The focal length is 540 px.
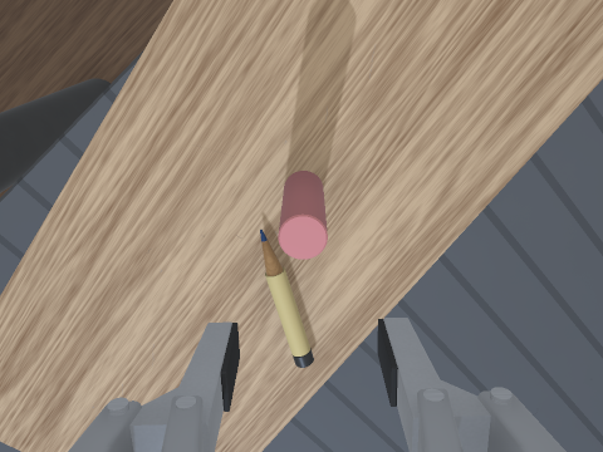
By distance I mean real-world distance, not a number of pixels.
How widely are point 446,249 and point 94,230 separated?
0.23m

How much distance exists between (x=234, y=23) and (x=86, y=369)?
0.27 m

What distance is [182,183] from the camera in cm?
34.3

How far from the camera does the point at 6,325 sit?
385 millimetres

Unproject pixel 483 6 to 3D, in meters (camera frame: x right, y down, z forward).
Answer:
(0.101, -0.122, 0.301)

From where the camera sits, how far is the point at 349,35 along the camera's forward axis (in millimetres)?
308

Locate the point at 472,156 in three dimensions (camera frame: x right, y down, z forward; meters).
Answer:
(0.106, -0.043, 0.334)

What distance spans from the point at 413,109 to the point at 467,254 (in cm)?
10.5

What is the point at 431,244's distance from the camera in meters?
0.36

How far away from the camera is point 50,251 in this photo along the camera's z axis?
362mm

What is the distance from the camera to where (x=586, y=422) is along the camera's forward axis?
415mm

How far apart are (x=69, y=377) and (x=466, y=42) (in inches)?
13.94

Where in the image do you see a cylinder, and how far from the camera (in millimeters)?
[303, 216], 269 millimeters

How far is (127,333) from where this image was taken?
386mm

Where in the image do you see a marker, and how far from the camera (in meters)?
[287, 306], 0.361 meters

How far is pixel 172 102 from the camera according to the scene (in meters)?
0.32
